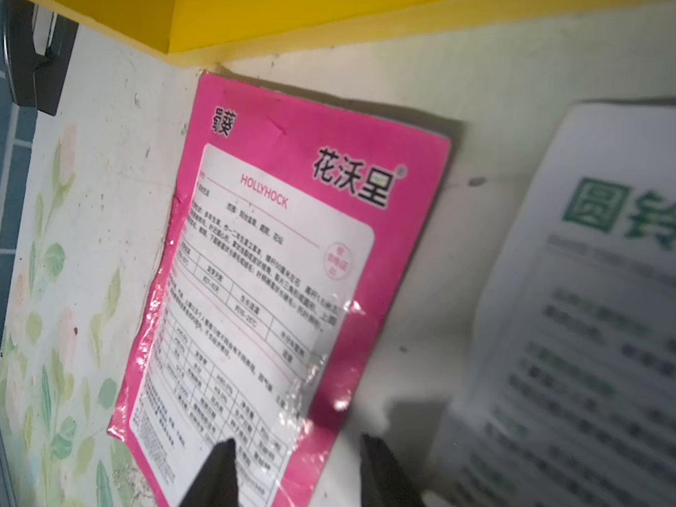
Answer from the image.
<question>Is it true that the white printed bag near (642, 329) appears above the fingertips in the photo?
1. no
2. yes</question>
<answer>2. yes</answer>
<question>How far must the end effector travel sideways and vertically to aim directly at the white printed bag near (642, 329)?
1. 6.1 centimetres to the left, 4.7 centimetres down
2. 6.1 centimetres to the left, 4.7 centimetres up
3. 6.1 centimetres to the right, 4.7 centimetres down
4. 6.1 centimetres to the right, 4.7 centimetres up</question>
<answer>4. 6.1 centimetres to the right, 4.7 centimetres up</answer>
